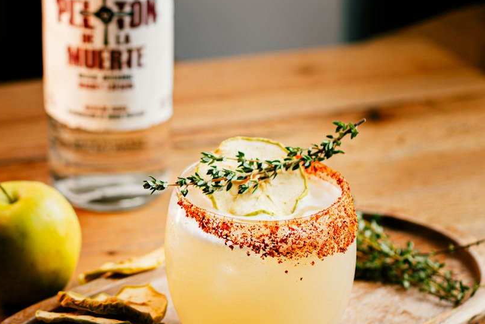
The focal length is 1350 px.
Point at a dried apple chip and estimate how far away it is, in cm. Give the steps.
Pixel: (121, 303)
Endpoints: (57, 298), (167, 306)
Size in the image = sqrt((167 - 57)^2 + (306 - 298)^2) = 110 px
True size: about 5.6 cm
Depth = focal length * true size / size in the image = 1350 * 5.6 / 110 = 68.7 cm
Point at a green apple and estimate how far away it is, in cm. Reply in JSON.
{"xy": [19, 241], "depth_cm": 74.2}
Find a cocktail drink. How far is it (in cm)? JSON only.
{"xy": [262, 276], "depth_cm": 63.4}
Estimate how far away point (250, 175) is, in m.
0.644
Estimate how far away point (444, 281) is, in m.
0.760
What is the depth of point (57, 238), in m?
0.754
